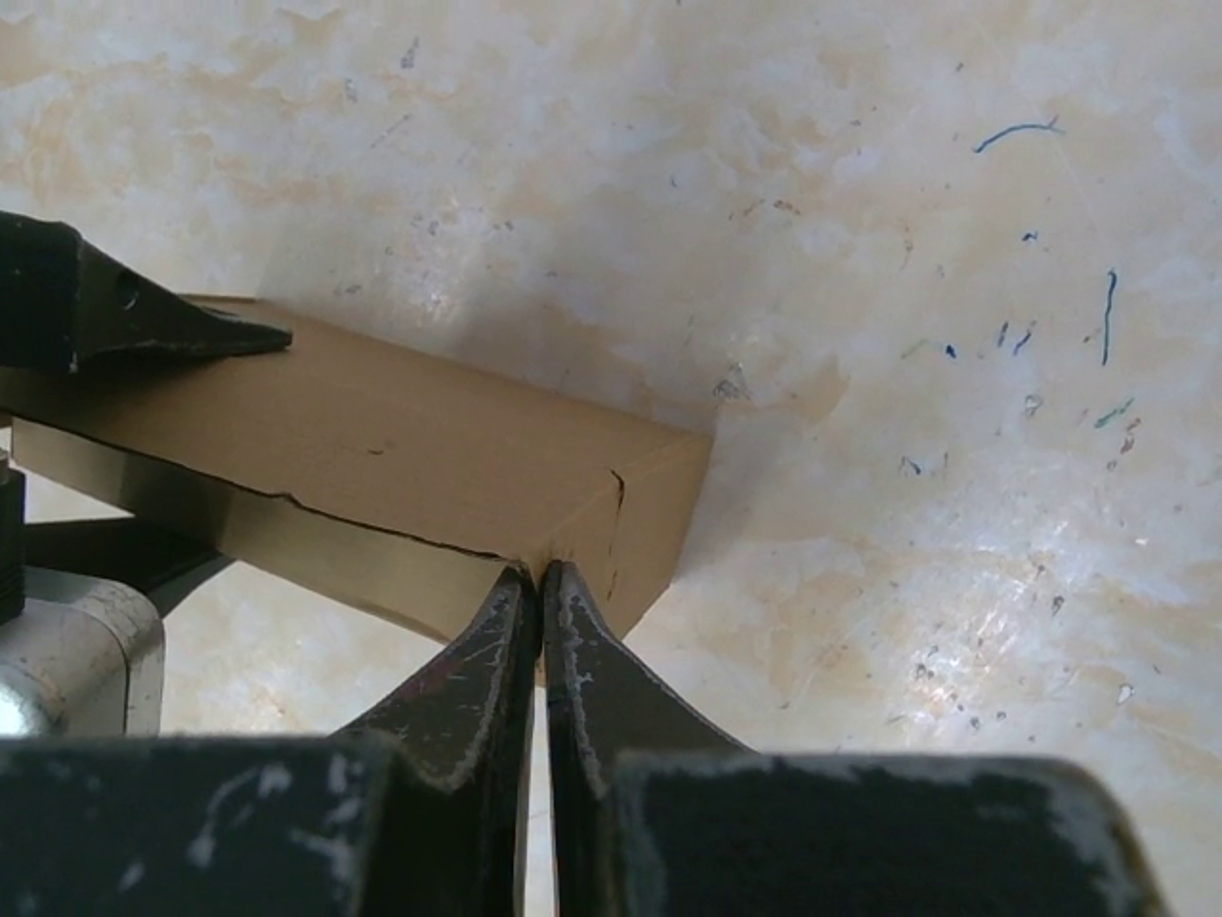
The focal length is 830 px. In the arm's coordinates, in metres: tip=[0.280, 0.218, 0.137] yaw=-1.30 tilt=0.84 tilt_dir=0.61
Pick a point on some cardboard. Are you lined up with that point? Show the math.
Cardboard: pixel (386, 472)
Spot straight below the gripper: (616, 536)
Error right in the picture ≈ -0.038 m
Error up in the picture ≈ 0.017 m
Picture right, in the arm's axes = (cos(yaw), sin(yaw)) = (cos(-1.30), sin(-1.30)) = (0.267, -0.964)
Picture up, in the arm's axes = (-sin(yaw), cos(yaw)) = (0.964, 0.267)
Move = error right * picture right + error up * picture up = -0.038 * (0.267, -0.964) + 0.017 * (0.964, 0.267) = (0.006, 0.041) m
New position = tip + move = (0.280, 0.218) + (0.006, 0.041) = (0.286, 0.259) m
Length of the move = sqrt(0.006^2 + 0.041^2) = 0.041 m
Lined up (within 0.02 m)? 0.041 >= 0.02, so no
